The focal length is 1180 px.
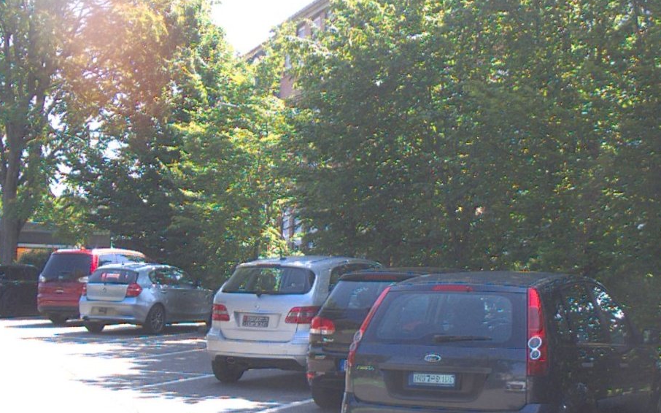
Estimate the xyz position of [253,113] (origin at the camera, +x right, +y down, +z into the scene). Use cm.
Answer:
(-175, -200, 2672)

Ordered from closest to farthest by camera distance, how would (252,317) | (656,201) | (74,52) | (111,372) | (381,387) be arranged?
(381,387) < (656,201) < (252,317) < (111,372) < (74,52)

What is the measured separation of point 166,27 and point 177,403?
2468 cm

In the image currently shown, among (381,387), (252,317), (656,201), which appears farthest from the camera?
(252,317)

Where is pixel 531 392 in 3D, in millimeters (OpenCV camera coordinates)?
(1266, 1115, 7400)

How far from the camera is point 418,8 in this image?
16.7m

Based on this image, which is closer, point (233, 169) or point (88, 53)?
point (233, 169)

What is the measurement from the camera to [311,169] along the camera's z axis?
2219cm

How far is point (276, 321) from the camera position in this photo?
47.9ft

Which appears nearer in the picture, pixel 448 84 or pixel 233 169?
pixel 448 84

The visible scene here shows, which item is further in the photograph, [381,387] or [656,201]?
[656,201]

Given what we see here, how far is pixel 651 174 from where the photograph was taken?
11.2 meters

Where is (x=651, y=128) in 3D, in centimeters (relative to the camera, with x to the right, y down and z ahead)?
(306, -71, 1135)

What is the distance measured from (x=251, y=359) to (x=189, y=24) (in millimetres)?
23217

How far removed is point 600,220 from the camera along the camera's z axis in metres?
13.0

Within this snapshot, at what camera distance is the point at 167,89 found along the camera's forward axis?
115ft

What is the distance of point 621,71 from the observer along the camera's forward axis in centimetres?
1342

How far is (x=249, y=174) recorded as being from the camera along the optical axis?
2619 centimetres

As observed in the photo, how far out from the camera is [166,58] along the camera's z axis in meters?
36.1

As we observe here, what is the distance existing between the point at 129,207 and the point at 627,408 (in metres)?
27.5

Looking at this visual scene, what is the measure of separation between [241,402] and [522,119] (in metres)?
4.52

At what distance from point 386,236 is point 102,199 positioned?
16.9m

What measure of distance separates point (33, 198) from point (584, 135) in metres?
26.4
